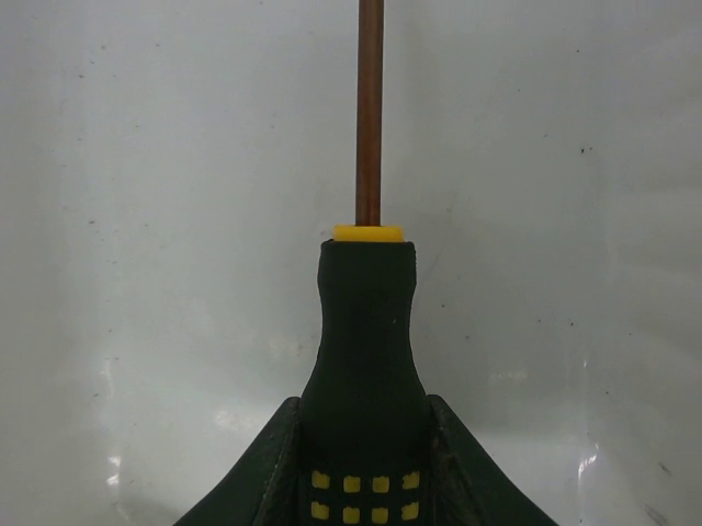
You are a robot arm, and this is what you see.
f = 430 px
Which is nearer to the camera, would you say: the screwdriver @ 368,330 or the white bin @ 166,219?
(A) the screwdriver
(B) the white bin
(A) the screwdriver
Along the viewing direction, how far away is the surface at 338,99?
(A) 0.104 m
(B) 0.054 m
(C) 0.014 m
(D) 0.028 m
(A) 0.104 m
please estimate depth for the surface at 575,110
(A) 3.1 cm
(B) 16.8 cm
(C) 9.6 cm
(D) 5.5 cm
(C) 9.6 cm
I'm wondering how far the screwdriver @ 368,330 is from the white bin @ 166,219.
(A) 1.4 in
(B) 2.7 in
(B) 2.7 in
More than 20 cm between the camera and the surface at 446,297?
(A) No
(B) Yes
(A) No
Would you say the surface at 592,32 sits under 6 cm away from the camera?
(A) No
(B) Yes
(A) No
